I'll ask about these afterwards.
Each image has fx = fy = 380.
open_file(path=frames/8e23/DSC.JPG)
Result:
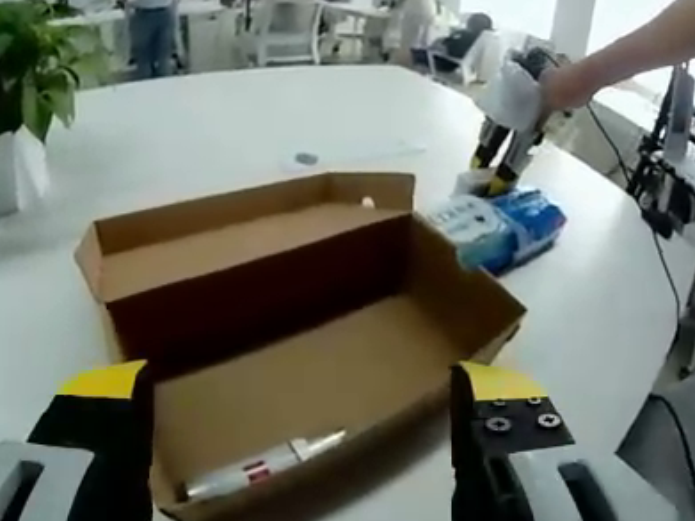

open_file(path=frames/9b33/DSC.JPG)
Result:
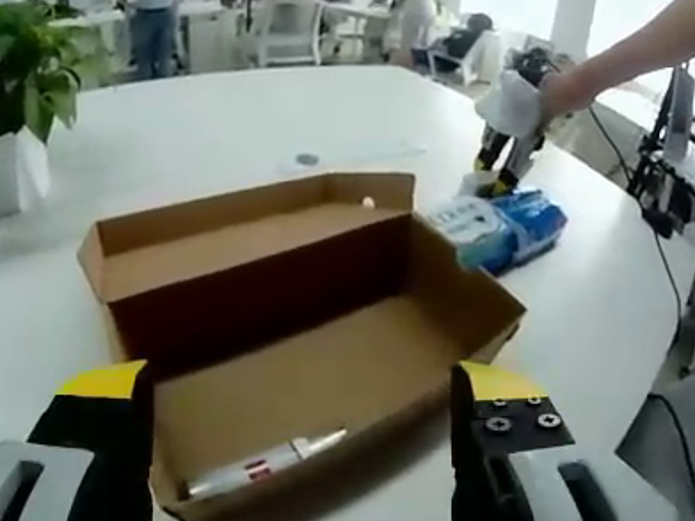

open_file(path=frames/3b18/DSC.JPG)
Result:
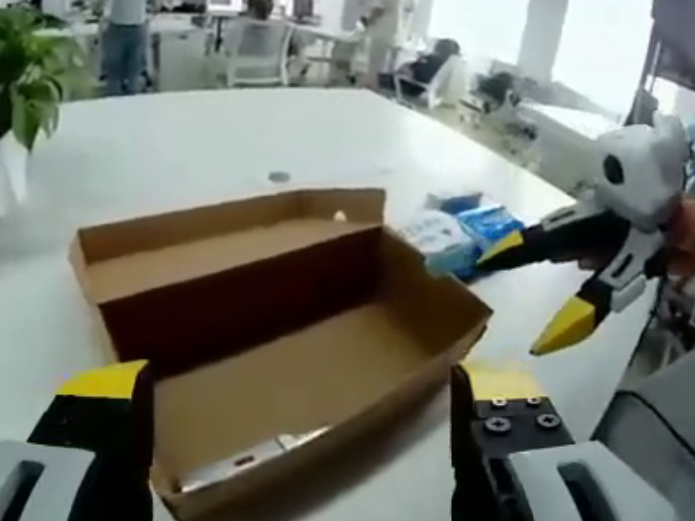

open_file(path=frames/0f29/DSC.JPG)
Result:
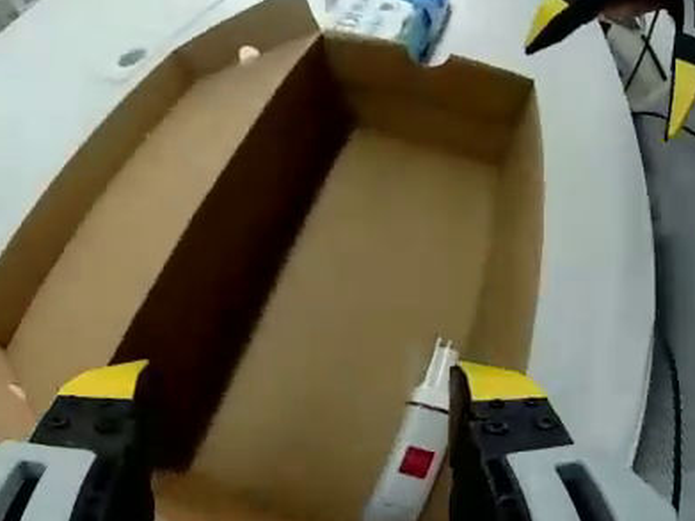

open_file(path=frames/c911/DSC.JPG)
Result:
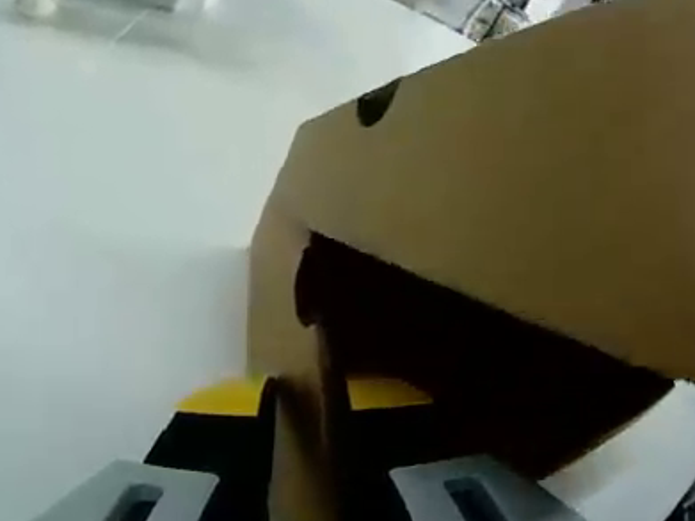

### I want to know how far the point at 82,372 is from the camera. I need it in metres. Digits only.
0.138

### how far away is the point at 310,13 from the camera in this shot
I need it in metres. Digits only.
0.506

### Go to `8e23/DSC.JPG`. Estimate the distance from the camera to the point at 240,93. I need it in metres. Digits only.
0.815

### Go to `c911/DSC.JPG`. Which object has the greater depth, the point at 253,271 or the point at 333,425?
point at 253,271

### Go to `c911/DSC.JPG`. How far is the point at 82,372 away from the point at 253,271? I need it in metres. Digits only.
0.105

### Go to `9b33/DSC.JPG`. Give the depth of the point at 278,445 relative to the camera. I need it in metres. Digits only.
0.261

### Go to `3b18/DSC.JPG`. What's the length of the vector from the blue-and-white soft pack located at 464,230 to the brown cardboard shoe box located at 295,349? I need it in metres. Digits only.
0.267

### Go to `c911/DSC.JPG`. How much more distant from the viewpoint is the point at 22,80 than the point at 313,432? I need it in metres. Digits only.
0.099

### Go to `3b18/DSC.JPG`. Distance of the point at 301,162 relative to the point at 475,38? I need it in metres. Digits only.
5.283

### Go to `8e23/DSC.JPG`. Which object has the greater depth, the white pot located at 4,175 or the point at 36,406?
white pot located at 4,175

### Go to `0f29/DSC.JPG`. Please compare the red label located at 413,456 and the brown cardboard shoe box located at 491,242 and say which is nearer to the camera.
red label

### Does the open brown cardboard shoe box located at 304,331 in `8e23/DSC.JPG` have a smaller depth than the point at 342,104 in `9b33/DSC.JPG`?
Yes

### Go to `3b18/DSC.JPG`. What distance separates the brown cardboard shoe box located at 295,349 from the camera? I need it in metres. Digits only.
0.350

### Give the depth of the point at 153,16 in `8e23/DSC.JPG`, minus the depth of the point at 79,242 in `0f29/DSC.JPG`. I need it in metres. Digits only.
1.756

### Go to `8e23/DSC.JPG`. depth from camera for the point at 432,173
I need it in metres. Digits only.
0.632

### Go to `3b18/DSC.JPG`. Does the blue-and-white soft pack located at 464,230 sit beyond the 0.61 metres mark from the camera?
No

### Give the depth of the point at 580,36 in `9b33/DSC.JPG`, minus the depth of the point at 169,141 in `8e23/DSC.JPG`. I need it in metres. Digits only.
2.947

